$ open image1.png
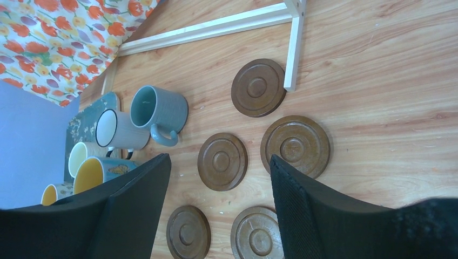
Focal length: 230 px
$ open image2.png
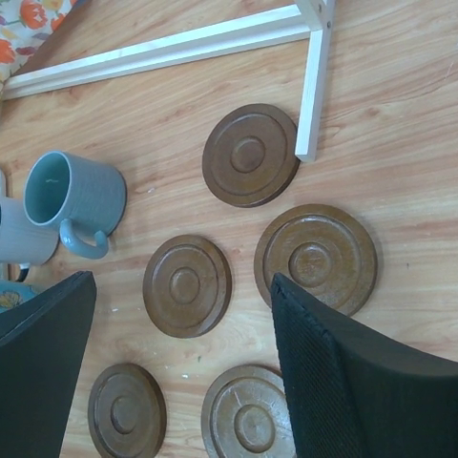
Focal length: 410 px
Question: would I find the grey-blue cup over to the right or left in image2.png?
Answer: left

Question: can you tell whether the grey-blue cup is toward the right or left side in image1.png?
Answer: left

